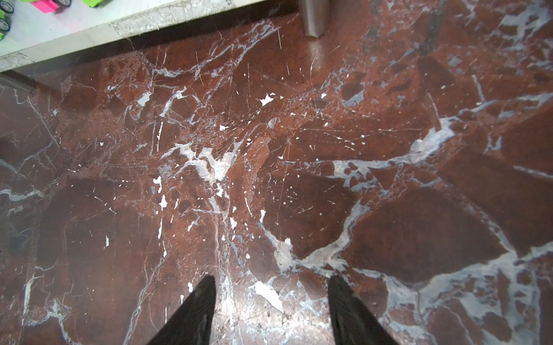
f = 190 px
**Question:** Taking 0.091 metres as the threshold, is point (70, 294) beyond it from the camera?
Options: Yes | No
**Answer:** Yes

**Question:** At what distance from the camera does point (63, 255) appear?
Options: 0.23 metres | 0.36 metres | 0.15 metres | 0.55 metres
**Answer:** 0.23 metres

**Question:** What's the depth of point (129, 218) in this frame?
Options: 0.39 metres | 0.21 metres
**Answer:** 0.21 metres

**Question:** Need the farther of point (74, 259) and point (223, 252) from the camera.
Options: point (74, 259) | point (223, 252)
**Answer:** point (74, 259)

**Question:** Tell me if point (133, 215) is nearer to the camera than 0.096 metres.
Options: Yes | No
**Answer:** No

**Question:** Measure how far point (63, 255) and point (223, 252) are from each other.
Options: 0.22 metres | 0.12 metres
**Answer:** 0.22 metres

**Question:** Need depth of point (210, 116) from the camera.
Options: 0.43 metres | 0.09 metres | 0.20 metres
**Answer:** 0.20 metres

